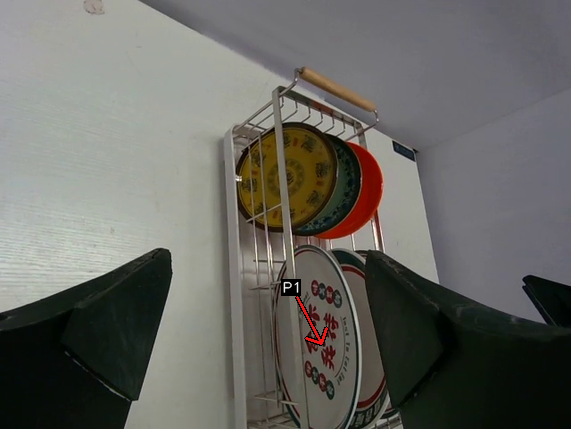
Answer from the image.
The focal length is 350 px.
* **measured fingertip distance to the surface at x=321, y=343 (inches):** 10.3
